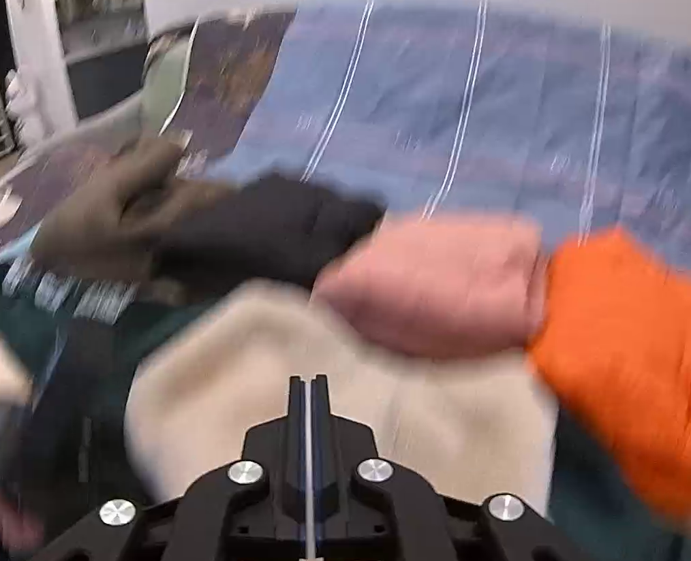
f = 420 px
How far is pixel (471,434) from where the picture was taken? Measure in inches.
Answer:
About 10.4 inches
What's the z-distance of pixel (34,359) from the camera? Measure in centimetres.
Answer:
About 40.6 centimetres
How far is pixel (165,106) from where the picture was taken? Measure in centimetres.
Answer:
About 131.2 centimetres
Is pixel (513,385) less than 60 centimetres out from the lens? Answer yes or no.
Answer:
Yes
